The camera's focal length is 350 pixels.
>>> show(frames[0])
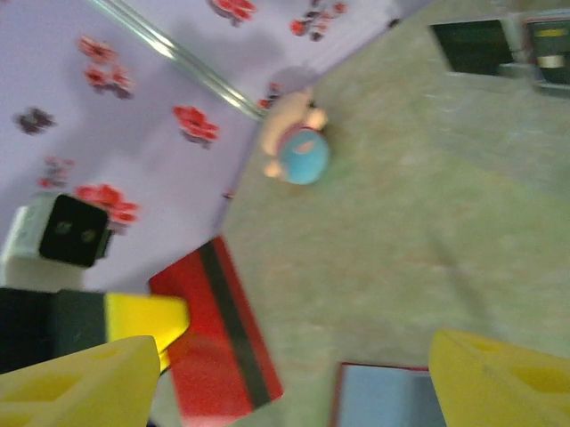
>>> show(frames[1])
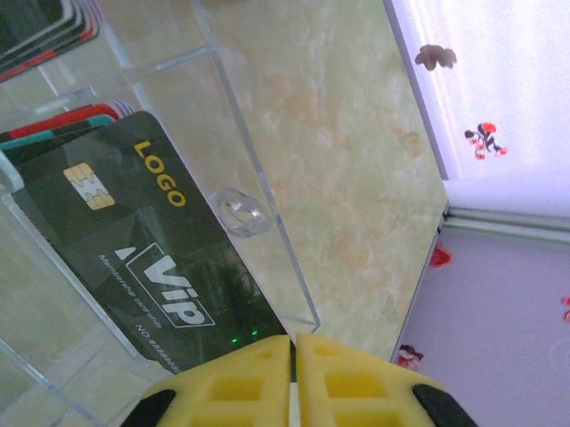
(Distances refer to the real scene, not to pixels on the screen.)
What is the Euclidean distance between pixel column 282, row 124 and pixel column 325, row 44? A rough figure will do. ~3 inches
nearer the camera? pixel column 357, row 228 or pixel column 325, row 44 pixel column 325, row 44
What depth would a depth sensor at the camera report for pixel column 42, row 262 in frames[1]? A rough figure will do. ~6 inches
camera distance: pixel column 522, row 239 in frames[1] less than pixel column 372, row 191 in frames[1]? no
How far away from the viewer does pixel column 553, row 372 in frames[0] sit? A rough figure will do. ~3 inches
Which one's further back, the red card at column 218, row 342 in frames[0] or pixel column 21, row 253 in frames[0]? pixel column 21, row 253 in frames[0]
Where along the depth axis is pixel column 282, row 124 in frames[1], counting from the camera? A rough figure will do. ~9 inches
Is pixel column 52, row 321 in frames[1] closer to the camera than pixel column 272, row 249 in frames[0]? yes
